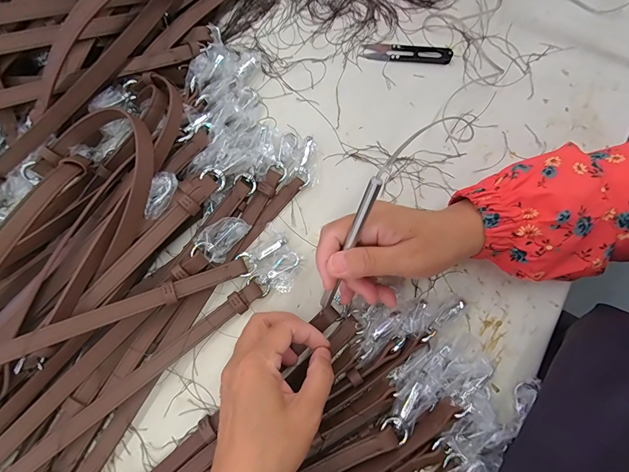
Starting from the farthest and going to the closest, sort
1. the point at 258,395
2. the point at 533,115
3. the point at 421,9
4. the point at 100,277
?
the point at 421,9 > the point at 533,115 > the point at 100,277 > the point at 258,395

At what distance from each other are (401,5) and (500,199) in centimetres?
28.5

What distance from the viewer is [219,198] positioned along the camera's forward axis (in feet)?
1.10

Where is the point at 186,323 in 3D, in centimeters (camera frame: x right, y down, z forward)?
(-11.8, 8.1, 30.9)

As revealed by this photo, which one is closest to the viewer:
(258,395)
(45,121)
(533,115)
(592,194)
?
(258,395)

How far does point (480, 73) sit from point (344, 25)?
0.17 m

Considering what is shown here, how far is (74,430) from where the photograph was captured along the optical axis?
0.902 ft

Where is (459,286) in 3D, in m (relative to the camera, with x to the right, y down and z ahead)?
(0.137, 0.047, 0.319)

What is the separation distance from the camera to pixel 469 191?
0.959 feet

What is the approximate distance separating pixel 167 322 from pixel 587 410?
326 millimetres

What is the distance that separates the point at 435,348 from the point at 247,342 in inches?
6.28

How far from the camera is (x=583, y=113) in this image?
1.198ft

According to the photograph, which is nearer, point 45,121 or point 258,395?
point 258,395

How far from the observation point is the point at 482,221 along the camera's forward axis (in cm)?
26.9

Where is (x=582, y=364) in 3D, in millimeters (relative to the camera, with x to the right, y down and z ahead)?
(189, 91, 238)

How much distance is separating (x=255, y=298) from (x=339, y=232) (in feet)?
0.38

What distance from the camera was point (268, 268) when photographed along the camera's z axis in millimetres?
322

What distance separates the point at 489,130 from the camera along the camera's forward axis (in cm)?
36.3

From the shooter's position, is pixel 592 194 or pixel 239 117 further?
pixel 239 117

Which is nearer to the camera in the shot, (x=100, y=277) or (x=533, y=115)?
(x=100, y=277)

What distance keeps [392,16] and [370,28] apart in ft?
0.10

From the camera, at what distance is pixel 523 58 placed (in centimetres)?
38.3

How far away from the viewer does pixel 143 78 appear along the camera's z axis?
1.102 feet
